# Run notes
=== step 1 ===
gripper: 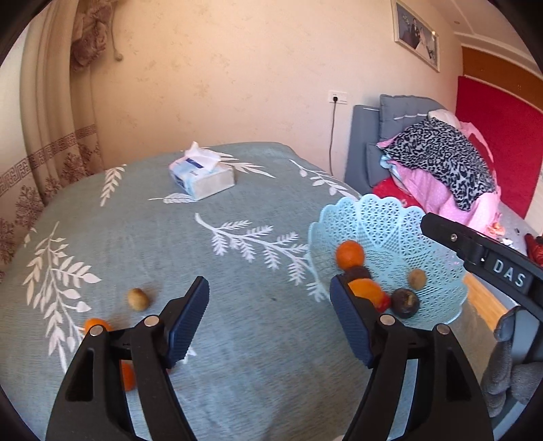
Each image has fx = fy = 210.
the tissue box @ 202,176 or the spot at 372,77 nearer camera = tissue box @ 202,176
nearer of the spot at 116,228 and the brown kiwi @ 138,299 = brown kiwi @ 138,299
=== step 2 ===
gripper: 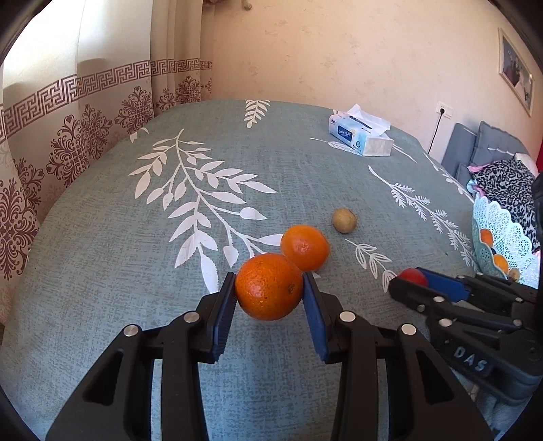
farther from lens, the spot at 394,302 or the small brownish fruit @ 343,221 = small brownish fruit @ 343,221
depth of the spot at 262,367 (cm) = 11.3
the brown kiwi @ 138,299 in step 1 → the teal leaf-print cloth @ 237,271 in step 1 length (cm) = 12.6
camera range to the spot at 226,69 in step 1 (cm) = 89.3
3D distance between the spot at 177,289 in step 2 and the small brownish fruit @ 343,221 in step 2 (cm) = 16.8
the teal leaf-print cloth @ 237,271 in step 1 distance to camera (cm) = 25.2
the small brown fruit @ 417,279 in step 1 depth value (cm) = 20.7
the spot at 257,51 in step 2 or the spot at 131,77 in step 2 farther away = spot at 257,51 in step 2
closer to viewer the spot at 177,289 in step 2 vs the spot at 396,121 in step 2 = spot at 177,289 in step 2
